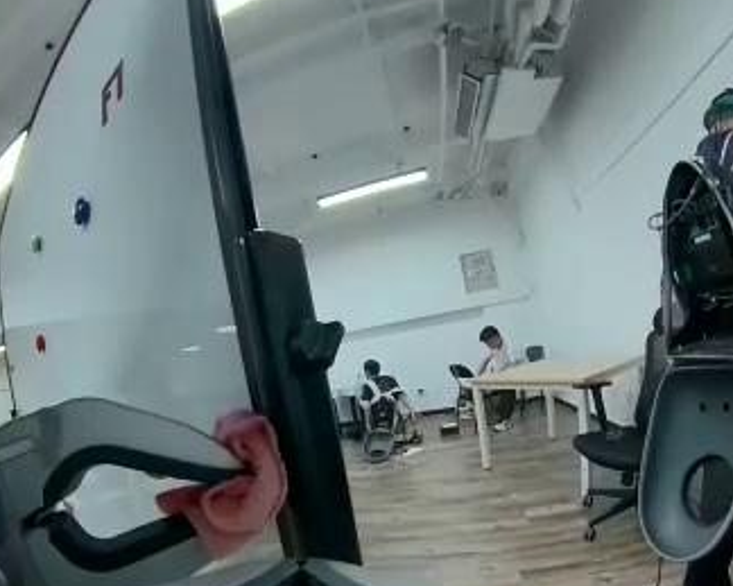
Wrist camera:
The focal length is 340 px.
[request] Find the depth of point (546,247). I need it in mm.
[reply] 4028 millimeters
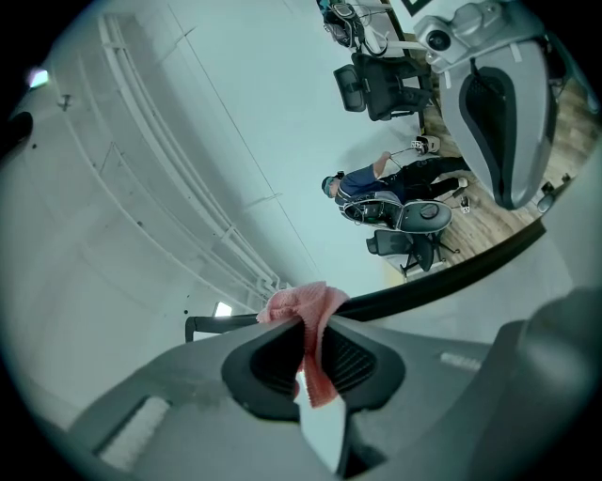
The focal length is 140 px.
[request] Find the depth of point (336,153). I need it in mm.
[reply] 1482 millimeters
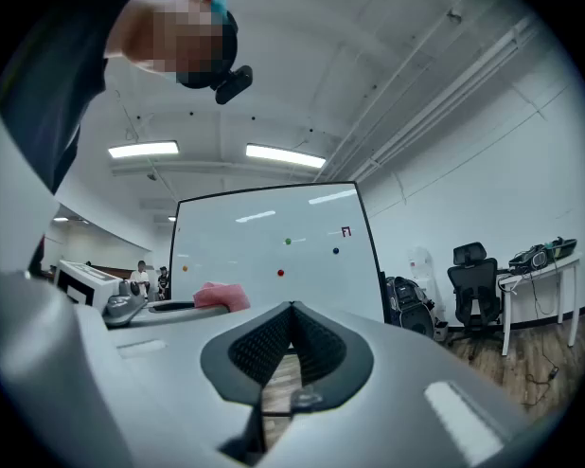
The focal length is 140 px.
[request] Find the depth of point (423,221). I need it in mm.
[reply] 1728 millimeters
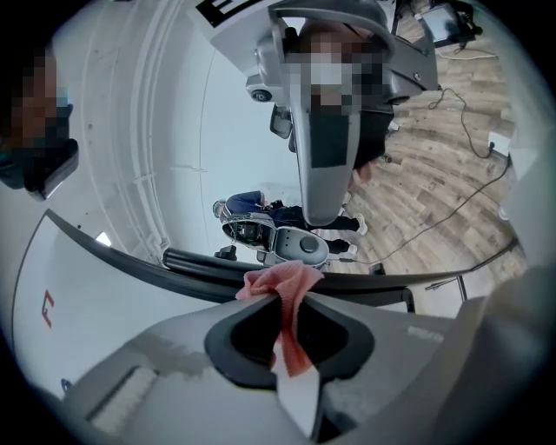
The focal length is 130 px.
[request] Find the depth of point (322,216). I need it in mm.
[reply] 92 millimeters
